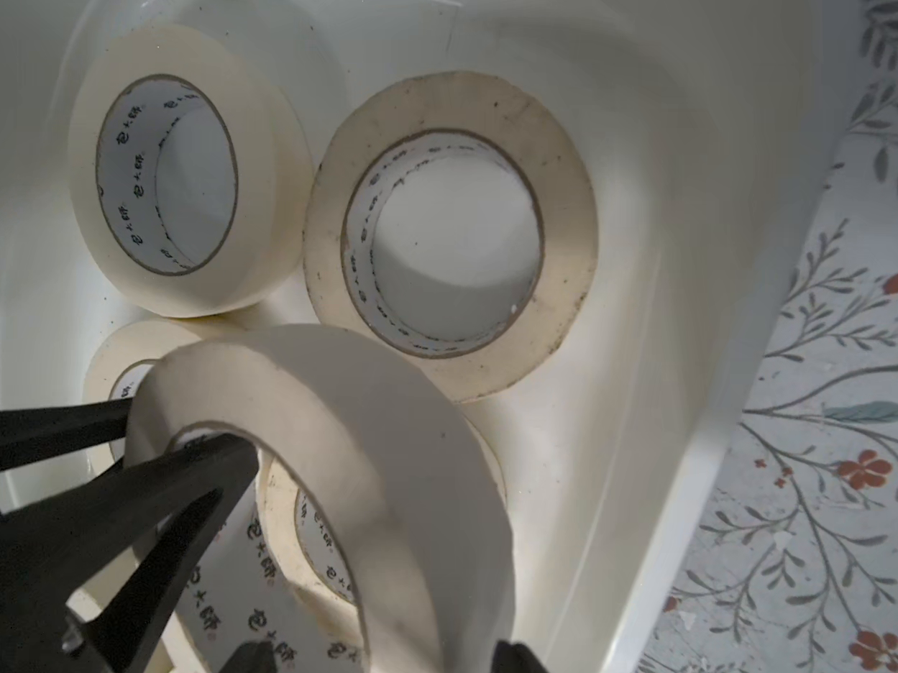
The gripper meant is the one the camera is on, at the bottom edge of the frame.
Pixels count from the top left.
claw alignment to the cream art tape roll seen at column 190, row 166 (centimetres):
left by 10.7 and up by 7.5
the cream art tape roll seen at column 190, row 166 depth along approach from fingertips (centimetres):
21.2
